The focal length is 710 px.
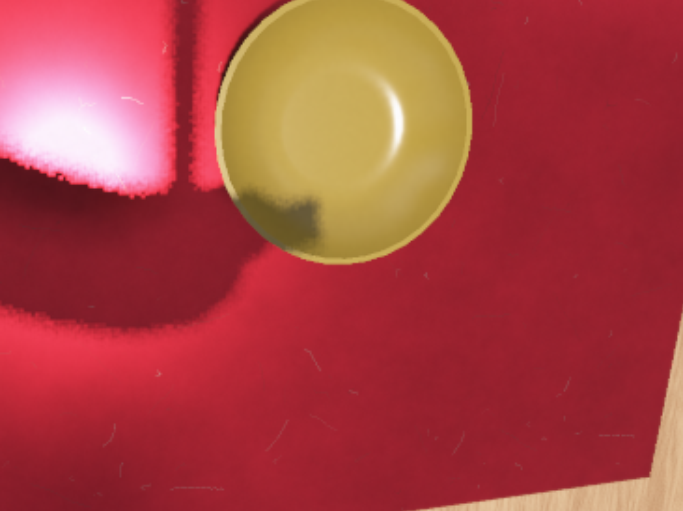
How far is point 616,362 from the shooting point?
1.593 feet

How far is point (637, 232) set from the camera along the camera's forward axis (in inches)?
18.23

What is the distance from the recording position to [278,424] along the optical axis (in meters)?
0.425

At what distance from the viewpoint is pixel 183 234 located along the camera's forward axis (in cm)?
38.1

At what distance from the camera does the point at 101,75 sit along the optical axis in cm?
35.2

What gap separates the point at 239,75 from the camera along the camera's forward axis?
1.139 feet

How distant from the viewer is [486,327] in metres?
0.449

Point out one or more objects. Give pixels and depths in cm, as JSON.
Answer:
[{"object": "bowl", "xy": [344, 125], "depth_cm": 38.8}]

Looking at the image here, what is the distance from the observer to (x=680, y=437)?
164.0 centimetres

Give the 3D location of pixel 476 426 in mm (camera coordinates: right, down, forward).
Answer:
(90, 114, 466)
